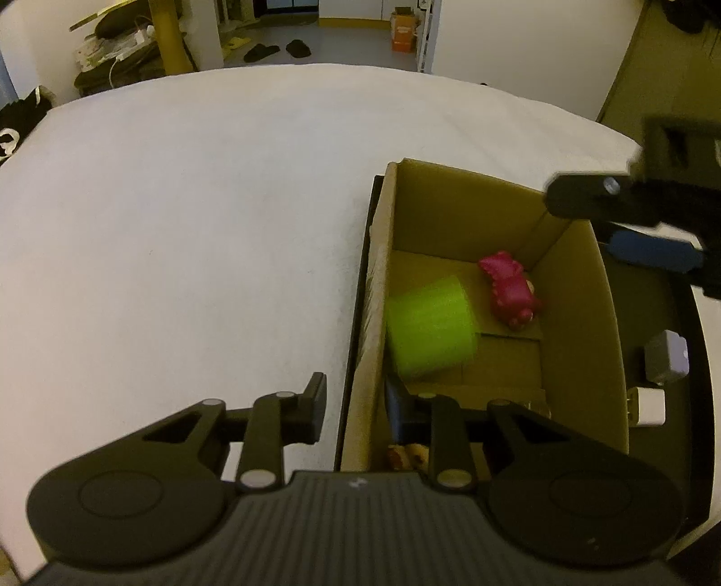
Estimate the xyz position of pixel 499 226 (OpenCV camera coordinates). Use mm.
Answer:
(111, -58, 239)

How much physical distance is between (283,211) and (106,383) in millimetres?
236

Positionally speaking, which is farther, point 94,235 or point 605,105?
point 605,105

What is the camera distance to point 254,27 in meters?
1.97

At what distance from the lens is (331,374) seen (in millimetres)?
241

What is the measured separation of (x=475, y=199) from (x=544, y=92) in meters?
1.57

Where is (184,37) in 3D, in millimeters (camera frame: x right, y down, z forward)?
(-786, -1211, 1020)

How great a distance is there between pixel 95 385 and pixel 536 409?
1.211 feet

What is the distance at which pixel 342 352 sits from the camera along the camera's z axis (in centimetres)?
24.9

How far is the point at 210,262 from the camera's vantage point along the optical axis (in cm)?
28.7

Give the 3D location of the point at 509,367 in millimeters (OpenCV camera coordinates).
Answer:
(121, 52, 239)

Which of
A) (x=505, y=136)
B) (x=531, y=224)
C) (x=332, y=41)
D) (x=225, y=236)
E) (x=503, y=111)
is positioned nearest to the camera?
(x=531, y=224)

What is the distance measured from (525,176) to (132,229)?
0.48 m

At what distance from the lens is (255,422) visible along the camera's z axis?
83mm

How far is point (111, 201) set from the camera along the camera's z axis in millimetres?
332

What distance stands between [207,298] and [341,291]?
117 mm

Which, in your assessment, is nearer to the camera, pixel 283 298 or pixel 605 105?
pixel 283 298

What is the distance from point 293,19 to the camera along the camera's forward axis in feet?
6.63

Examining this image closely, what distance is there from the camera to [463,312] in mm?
205

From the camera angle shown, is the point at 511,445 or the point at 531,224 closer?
the point at 511,445

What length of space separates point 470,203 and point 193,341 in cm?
24.0

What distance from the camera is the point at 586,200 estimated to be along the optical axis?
8.9 centimetres

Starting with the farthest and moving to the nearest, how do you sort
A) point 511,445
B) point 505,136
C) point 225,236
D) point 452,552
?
1. point 505,136
2. point 225,236
3. point 511,445
4. point 452,552
